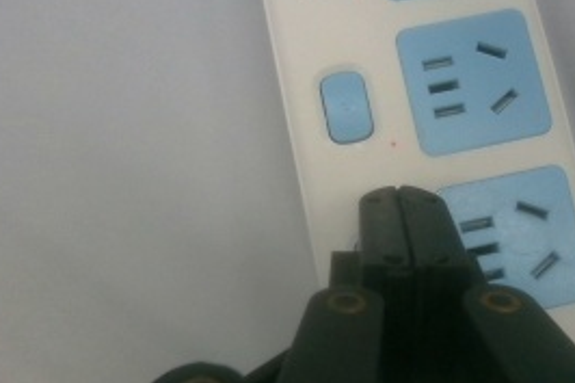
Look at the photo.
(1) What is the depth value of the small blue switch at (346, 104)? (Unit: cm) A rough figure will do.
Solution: Close to 12 cm.
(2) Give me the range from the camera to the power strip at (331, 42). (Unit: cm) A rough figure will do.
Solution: Maybe 12 cm.
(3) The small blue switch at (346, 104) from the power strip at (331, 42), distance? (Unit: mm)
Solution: Around 17 mm.
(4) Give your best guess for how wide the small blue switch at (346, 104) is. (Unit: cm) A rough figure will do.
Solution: 1 cm
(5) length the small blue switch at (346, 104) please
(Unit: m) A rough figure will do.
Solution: Roughly 0.02 m at its longest.
